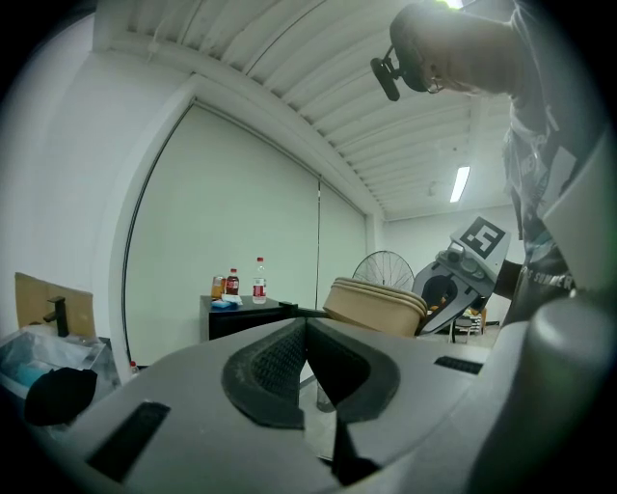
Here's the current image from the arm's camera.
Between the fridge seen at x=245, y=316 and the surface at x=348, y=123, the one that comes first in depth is the fridge seen at x=245, y=316.
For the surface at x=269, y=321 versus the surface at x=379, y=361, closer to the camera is the surface at x=379, y=361.
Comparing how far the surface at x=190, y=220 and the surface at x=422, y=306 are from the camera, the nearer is the surface at x=422, y=306.
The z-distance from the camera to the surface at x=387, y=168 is two thousand sixty millimetres.
